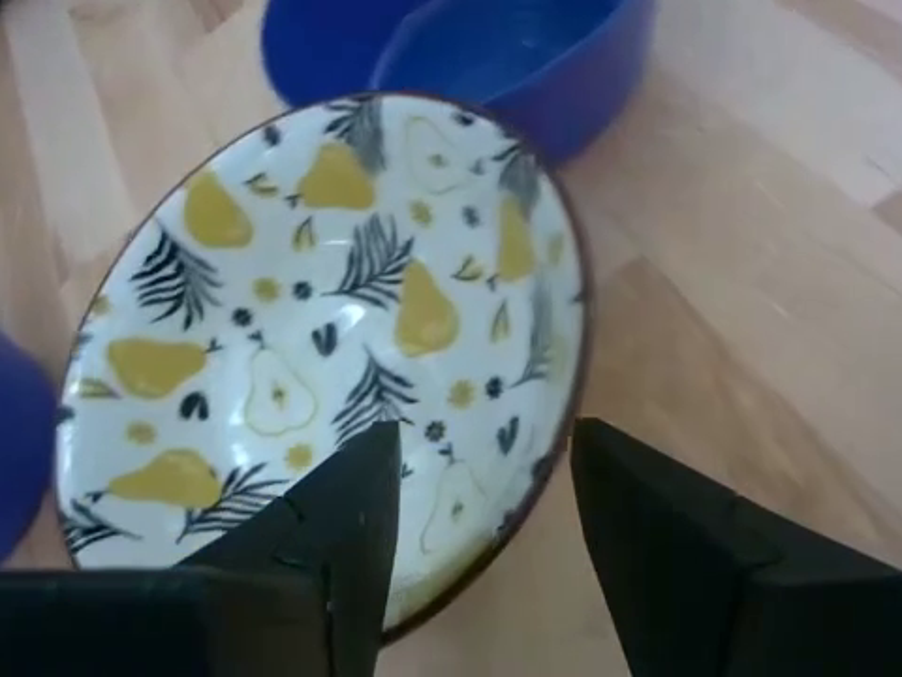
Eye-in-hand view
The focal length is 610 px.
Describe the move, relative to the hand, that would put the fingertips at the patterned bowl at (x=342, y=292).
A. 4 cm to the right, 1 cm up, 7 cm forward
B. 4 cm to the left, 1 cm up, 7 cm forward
B
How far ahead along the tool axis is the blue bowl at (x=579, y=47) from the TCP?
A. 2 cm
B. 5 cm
B
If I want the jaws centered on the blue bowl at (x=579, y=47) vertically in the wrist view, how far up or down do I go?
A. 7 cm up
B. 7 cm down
A
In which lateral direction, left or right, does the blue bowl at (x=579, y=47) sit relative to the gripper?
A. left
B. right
B
